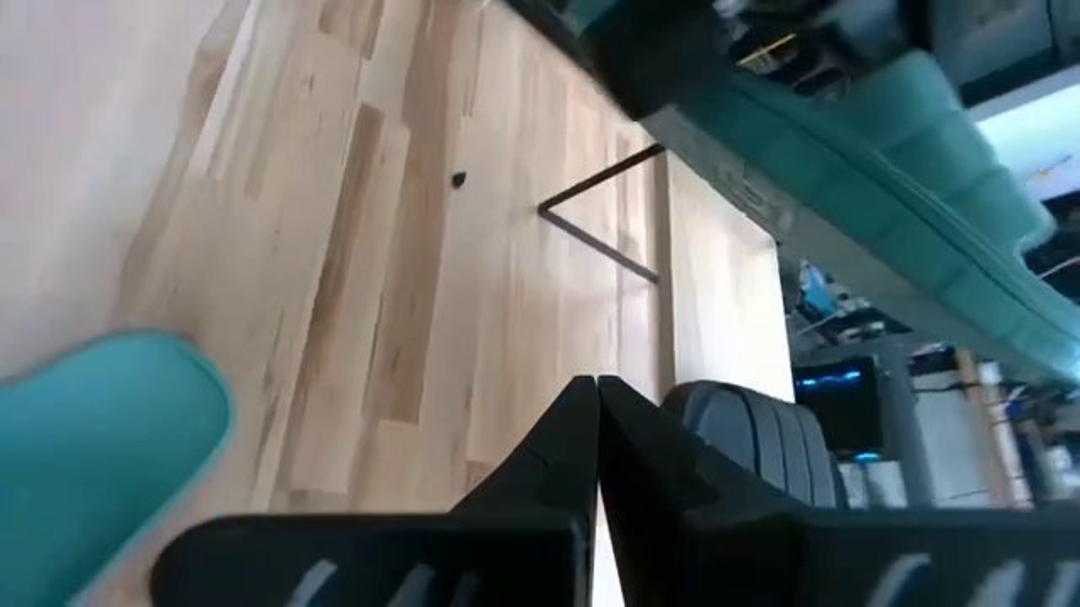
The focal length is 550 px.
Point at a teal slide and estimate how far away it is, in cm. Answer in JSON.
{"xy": [113, 413], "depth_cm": 25.3}
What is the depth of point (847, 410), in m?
2.680
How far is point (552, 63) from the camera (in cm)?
62.1
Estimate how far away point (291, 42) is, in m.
0.383
